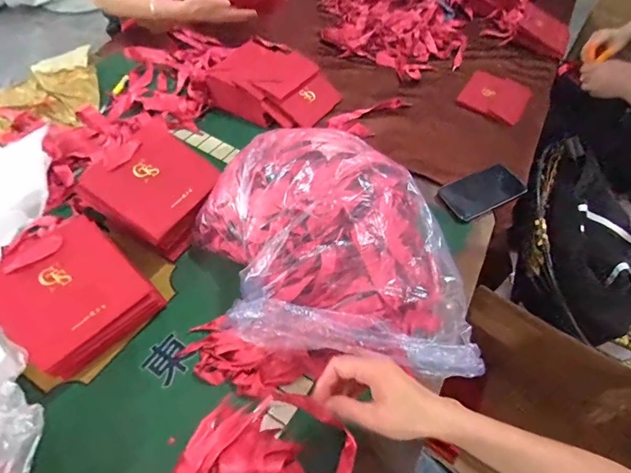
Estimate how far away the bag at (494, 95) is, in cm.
86.5
